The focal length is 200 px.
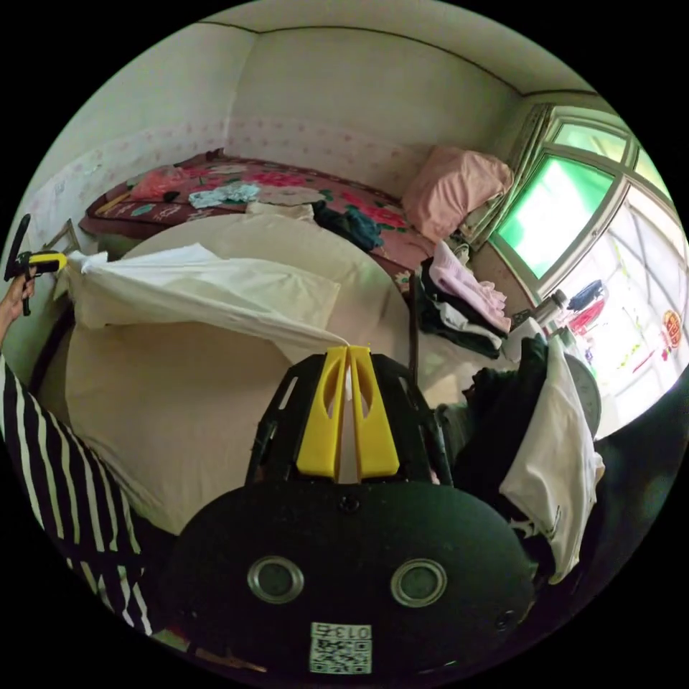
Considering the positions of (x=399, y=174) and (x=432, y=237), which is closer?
(x=432, y=237)

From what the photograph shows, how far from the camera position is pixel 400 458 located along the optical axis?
6.1cm

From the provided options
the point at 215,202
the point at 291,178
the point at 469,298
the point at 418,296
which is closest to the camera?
the point at 469,298

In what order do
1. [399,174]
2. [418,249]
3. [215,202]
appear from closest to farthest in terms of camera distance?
[215,202]
[418,249]
[399,174]

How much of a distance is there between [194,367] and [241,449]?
0.648 feet

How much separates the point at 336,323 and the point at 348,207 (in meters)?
1.180

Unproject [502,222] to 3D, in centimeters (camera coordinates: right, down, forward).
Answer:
(133.0, -109.2, 118.9)

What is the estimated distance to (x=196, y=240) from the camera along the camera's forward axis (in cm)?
52.9

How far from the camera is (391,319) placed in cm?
59.7

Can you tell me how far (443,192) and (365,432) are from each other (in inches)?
69.78

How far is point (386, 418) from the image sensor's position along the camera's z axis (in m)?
0.074

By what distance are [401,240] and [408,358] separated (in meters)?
0.954

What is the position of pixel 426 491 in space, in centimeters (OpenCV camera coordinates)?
(2.3, 4.0, 4.6)

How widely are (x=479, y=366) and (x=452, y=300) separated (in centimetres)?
23.8

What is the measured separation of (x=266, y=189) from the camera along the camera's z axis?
1.082 meters

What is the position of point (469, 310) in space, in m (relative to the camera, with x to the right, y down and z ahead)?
(0.340, -0.112, 0.492)

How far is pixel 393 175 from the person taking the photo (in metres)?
1.720

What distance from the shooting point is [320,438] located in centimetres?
6.7

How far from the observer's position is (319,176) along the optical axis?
5.312 ft

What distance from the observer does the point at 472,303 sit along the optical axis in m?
0.484

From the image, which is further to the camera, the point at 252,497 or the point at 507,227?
the point at 507,227

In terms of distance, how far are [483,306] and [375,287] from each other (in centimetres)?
34.8

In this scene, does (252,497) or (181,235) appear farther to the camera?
(181,235)
